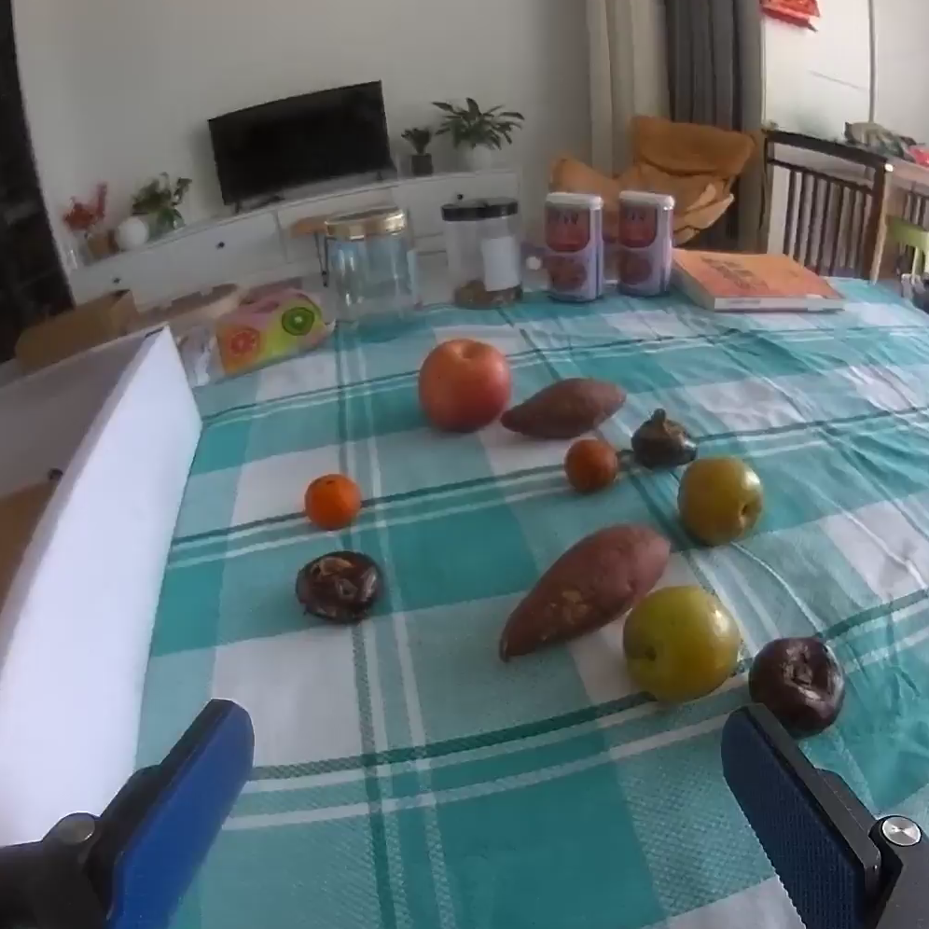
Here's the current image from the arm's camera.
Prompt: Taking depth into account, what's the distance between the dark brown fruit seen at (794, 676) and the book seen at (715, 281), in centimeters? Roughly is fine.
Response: 53 centimeters

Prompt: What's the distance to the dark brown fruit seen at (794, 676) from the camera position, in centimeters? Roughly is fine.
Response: 21 centimeters

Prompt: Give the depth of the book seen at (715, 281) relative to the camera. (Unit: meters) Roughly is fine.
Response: 0.58 meters

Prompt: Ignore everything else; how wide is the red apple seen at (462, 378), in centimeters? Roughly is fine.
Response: 7 centimeters

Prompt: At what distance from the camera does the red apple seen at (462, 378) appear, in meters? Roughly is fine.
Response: 0.38 meters

